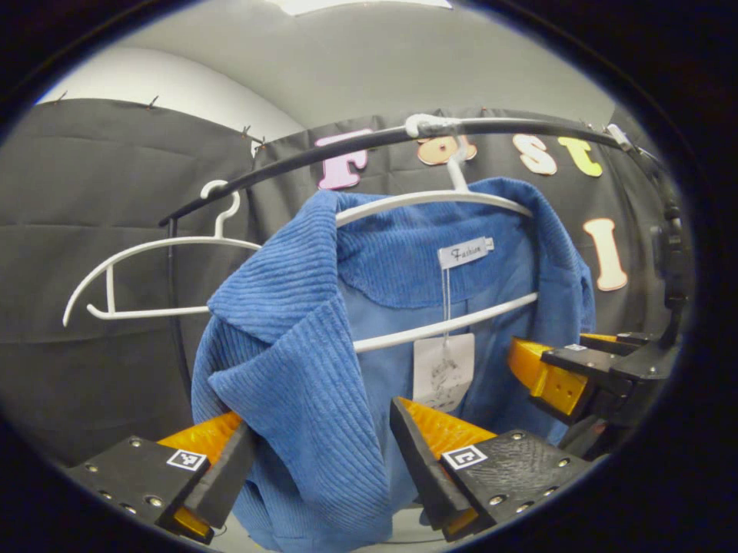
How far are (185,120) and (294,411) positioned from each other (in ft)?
4.77

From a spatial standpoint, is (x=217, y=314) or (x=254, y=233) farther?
(x=254, y=233)

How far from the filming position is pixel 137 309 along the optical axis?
530 mm

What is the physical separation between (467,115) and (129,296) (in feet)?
5.21

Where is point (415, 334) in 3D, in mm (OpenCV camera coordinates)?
(30, 41, 149)

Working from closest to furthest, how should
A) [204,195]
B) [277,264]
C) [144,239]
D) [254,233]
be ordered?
[277,264], [204,195], [144,239], [254,233]

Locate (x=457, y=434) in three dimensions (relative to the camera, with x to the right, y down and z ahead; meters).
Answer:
(0.046, 0.083, 0.088)

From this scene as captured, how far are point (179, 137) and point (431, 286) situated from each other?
1.29 m

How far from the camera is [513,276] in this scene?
0.19m

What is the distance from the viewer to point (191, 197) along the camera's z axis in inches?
30.35

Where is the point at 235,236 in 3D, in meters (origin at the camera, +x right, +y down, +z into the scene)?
(-0.558, -0.196, 0.917)

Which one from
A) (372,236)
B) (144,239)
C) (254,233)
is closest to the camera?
(372,236)

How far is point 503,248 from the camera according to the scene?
0.19 m

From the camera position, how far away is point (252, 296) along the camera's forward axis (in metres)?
0.10

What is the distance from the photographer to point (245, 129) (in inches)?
43.10

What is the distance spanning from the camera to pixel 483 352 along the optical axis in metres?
0.19

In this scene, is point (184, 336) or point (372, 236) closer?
point (372, 236)

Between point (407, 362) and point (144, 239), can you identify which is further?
point (144, 239)

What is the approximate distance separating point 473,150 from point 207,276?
121.7cm

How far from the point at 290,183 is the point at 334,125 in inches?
17.17

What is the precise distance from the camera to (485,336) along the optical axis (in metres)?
0.19

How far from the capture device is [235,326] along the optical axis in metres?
0.10

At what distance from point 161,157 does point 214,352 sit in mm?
1125
